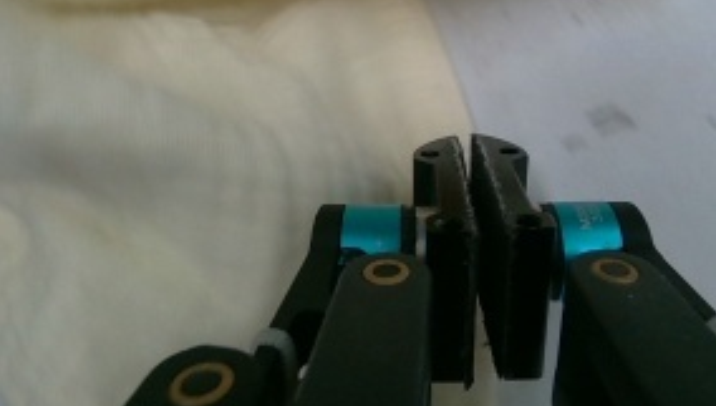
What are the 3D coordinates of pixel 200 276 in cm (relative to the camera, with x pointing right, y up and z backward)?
(-2.8, -1.3, -10.1)

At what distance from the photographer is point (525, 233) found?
7.1 cm

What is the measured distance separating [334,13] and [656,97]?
73mm

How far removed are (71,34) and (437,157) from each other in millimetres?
98

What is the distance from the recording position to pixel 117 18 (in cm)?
13.6

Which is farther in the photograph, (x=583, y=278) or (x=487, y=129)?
(x=487, y=129)

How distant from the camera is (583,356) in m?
0.06

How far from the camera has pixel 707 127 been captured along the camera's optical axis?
106 millimetres

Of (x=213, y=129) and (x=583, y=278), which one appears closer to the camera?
(x=583, y=278)

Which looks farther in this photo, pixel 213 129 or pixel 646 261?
pixel 213 129

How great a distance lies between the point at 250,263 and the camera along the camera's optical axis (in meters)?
0.10

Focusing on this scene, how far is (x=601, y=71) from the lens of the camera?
0.377 feet

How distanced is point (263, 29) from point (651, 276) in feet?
0.33

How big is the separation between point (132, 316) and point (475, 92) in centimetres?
8.1

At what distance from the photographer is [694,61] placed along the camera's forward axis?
4.37 inches

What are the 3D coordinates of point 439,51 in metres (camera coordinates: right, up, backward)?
(0.019, 0.035, -0.123)

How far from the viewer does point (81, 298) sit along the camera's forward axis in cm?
10.5

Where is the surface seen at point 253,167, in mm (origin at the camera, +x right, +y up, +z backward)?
(-19, 7, -104)

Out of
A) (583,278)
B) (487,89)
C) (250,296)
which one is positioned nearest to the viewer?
(583,278)

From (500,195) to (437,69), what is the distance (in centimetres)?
4.7

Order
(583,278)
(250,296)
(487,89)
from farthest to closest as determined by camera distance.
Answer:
(487,89) → (250,296) → (583,278)

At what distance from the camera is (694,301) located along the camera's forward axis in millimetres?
65

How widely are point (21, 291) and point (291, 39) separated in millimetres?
79
